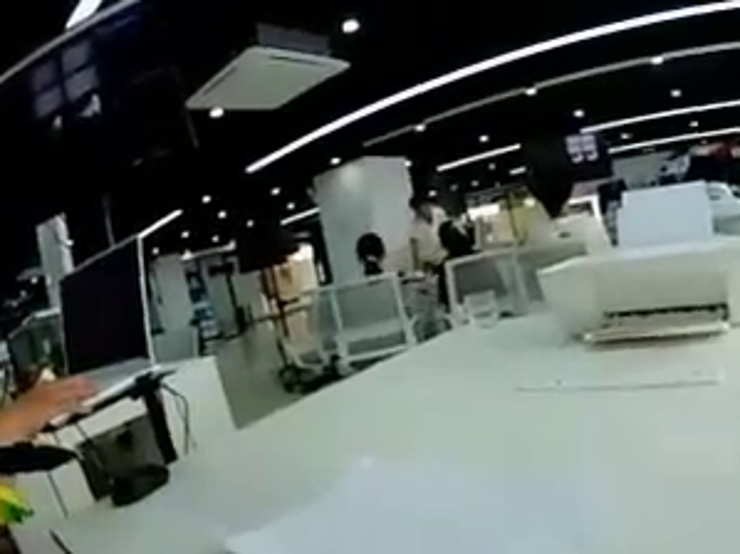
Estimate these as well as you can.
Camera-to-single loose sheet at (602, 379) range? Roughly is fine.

Approx. 2 feet.

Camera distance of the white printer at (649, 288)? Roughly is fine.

Approx. 3 feet.

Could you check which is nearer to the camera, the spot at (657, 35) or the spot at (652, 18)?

The spot at (652, 18).

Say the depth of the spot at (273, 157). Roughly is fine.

Approx. 18 feet.

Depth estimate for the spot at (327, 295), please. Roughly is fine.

Approx. 12 feet.

